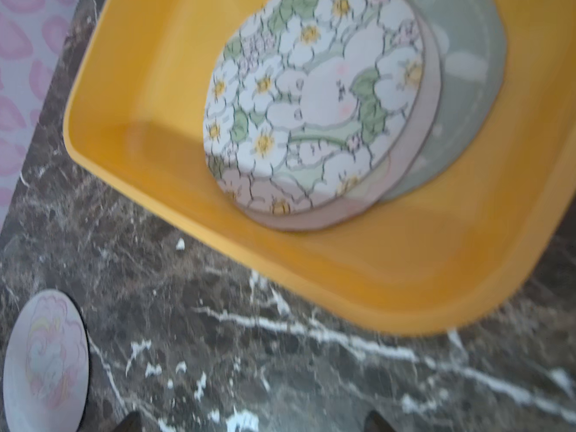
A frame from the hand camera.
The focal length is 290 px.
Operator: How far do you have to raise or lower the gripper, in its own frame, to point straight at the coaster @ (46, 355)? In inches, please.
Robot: down 7.5 inches
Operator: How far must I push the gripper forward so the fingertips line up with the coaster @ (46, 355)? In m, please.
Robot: approximately 0.185 metres
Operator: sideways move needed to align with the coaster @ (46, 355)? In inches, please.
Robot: left 9.8 inches
